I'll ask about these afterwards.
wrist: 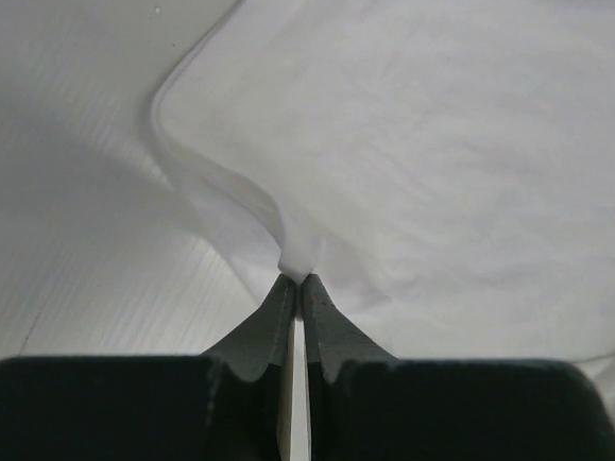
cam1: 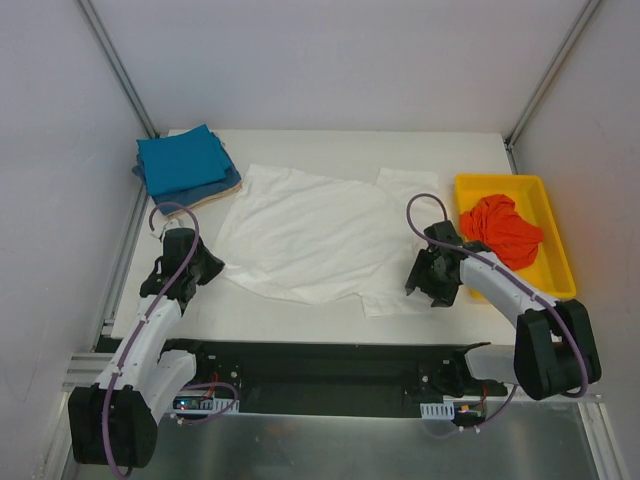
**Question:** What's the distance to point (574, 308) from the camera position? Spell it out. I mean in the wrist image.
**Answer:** thirty-seven centimetres

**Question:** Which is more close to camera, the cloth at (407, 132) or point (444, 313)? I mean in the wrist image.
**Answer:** the cloth at (407, 132)

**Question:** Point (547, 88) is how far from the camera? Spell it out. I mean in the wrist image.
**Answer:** thirty centimetres

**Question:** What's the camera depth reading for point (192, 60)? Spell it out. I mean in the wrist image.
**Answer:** eighteen centimetres

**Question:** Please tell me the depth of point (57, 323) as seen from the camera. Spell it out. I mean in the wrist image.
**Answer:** eighteen centimetres

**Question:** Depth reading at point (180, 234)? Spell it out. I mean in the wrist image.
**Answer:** twenty centimetres

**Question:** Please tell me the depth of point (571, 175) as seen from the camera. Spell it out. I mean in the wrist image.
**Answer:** thirty-three centimetres

